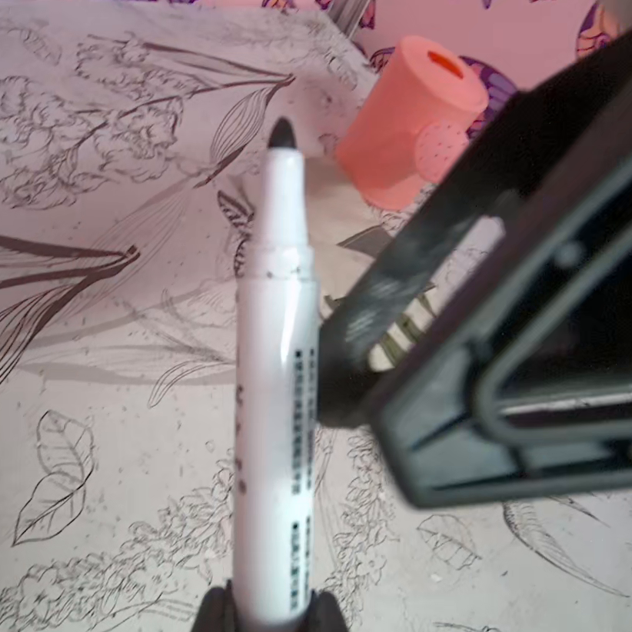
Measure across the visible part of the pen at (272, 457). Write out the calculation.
Actual size ≈ 1.2 cm
Edges: (236, 457), (312, 459)
Size in pixels = √((312 − 236)² + (459 − 457)²) = 76 px
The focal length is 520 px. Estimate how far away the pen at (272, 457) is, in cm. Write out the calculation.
Distance from the camera = focal length × actual size ÷ size in pixels = 520 × 1.2 ÷ 76 = 8.2 cm
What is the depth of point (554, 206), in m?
0.065
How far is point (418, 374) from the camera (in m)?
0.064
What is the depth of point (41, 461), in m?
0.271
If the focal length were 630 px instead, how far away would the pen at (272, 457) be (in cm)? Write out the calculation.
Distance from the camera = focal length × actual size ÷ size in pixels = 630 × 1.2 ÷ 76 = 9.9 cm
